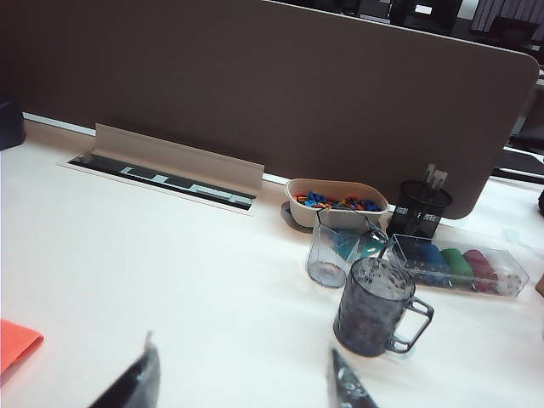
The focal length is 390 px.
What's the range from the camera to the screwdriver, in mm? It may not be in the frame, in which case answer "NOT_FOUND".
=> NOT_FOUND
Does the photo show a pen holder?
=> Yes
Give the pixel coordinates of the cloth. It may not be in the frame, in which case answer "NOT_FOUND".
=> 17,344
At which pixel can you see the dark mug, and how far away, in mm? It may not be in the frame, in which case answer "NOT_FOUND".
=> 374,308, 440mm
